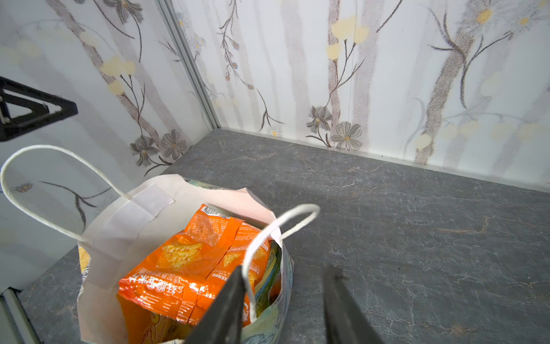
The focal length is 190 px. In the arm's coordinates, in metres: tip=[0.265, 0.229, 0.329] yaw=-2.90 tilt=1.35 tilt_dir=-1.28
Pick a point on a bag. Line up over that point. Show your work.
Bag: pixel (153, 211)
Where the gripper would land: below the picture
Offset right in the picture ≈ -0.203 m
Offset up in the picture ≈ 0.136 m
Picture right, in the arm's axes = (cos(yaw), sin(yaw)) = (cos(-2.90), sin(-2.90)) = (-0.971, -0.239)
Picture up, in the arm's axes = (-sin(yaw), cos(yaw)) = (0.239, -0.971)
Move = offset right * picture right + offset up * picture up = -0.203 * (-0.971, -0.239) + 0.136 * (0.239, -0.971) = (0.230, -0.084) m
Goal = tip + move = (0.265, 0.229) + (0.230, -0.084) = (0.495, 0.145) m
Length of the move = sqrt(0.230^2 + (-0.084)^2) = 0.245 m
Lined up already (within 0.02 m)? 0.245 >= 0.02, so no
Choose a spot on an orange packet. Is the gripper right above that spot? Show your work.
Orange packet: pixel (157, 290)
Where the gripper would land: below the picture
Offset right in the picture ≈ -0.126 m
Offset up in the picture ≈ 0.027 m
Picture right, in the arm's axes = (cos(yaw), sin(yaw)) = (cos(-2.90), sin(-2.90)) = (-0.971, -0.239)
Picture up, in the arm's axes = (-sin(yaw), cos(yaw)) = (0.239, -0.971)
Move = offset right * picture right + offset up * picture up = -0.126 * (-0.971, -0.239) + 0.027 * (0.239, -0.971) = (0.129, 0.004) m
Goal = tip + move = (0.265, 0.229) + (0.129, 0.004) = (0.394, 0.233) m
Length of the move = sqrt(0.129^2 + 0.004^2) = 0.129 m
Lined up (within 0.02 m)? 0.129 >= 0.02, so no
